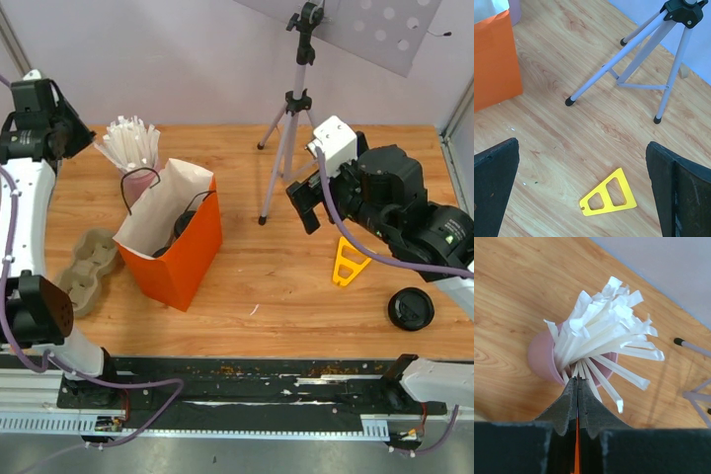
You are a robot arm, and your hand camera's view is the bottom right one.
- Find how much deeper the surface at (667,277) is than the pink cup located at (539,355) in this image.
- 178 mm.
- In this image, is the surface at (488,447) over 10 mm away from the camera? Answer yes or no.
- Yes.
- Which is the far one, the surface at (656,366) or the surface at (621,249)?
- The surface at (656,366).
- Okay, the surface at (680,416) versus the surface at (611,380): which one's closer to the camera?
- The surface at (611,380).
